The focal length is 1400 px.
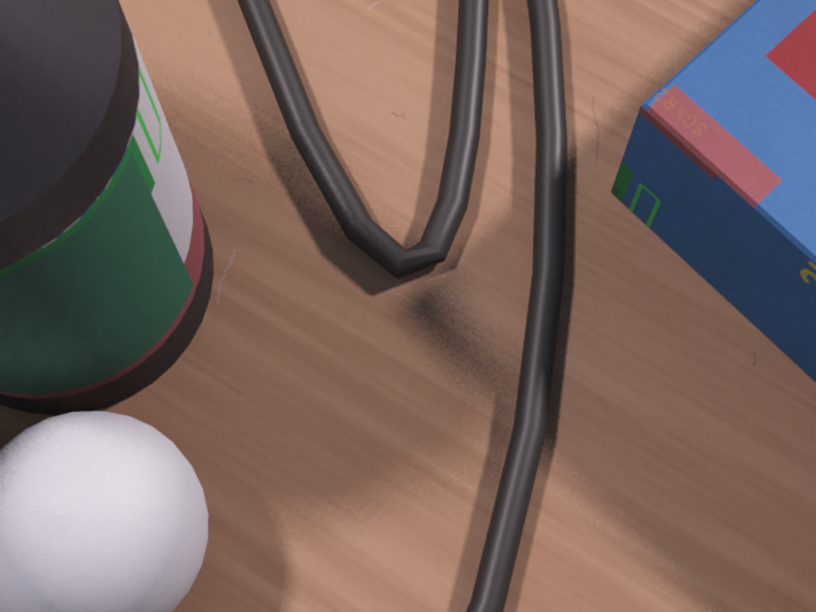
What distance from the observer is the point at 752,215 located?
26.4cm

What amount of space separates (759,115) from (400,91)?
0.09 meters

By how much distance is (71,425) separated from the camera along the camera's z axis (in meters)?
0.26

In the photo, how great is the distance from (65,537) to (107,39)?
0.09 meters

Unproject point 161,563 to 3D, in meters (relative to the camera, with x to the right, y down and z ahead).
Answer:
(-0.044, 0.046, 0.250)

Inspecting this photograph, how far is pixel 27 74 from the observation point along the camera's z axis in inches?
7.64

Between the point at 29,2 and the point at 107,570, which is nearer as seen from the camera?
the point at 29,2

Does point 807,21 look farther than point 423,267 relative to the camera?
No

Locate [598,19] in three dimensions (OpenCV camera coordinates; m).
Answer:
(0.044, -0.066, 0.322)

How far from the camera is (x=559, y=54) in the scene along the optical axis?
31.3 cm

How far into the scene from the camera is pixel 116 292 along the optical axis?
0.811ft

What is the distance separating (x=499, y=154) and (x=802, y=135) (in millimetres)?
72

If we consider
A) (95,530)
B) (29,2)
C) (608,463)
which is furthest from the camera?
(608,463)

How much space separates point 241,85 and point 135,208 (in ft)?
0.30

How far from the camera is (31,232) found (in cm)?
20.8

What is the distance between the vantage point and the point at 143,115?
0.739 feet

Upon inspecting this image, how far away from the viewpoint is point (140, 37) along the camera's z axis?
322mm

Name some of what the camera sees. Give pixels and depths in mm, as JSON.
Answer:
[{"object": "ball", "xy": [98, 517], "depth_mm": 244}]
